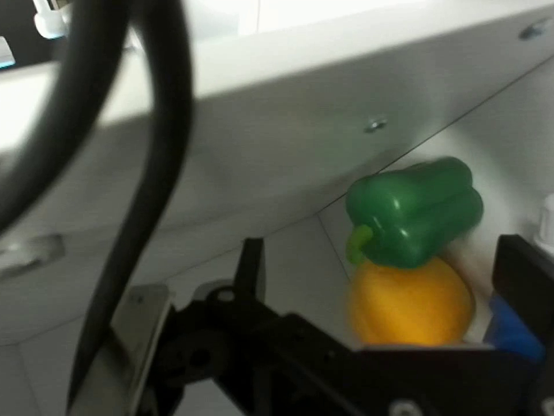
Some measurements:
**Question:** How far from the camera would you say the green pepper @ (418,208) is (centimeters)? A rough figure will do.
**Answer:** 17 centimetres

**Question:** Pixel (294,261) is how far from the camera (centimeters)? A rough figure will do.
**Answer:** 34 centimetres

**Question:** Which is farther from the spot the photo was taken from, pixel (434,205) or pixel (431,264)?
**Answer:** Pixel (431,264)

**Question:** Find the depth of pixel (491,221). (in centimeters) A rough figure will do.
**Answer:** 19 centimetres

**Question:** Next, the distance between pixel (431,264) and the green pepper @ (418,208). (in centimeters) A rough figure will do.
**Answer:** 5 centimetres

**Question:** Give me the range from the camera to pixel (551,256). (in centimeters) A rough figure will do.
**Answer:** 14 centimetres

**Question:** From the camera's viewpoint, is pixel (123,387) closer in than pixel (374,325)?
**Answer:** Yes

